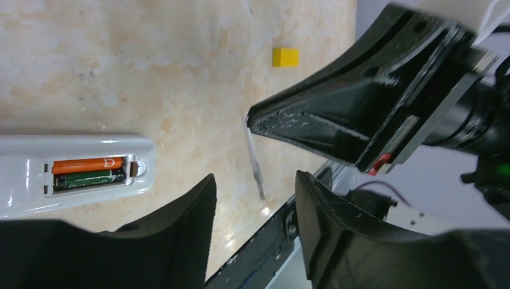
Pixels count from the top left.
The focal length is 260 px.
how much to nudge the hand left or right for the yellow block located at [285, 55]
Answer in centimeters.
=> Approximately 3.6 centimeters to the right.
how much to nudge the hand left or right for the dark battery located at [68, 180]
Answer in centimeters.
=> Approximately 12.4 centimeters to the left.
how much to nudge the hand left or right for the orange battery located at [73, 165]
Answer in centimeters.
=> Approximately 12.0 centimeters to the left.
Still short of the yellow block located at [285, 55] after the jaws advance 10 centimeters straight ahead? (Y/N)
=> Y
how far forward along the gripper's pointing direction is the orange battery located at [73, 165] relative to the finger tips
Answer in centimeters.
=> About 1.5 centimeters, forward only.
